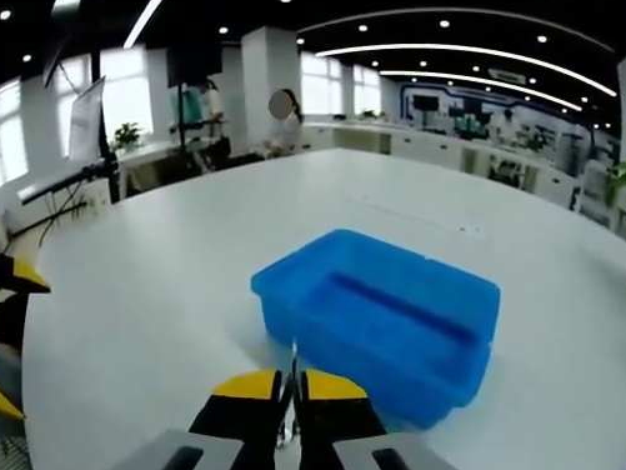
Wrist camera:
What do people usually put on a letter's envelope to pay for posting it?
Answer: A postage stamp
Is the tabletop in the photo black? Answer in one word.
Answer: No
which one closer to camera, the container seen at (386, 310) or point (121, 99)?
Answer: the container seen at (386, 310)
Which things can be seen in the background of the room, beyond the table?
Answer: Windows, potted plants, people, ceiling lights
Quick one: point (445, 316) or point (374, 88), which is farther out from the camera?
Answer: point (374, 88)
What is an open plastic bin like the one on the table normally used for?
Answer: It is used for holding and storing small items.
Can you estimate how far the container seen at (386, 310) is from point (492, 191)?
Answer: 62.8 cm
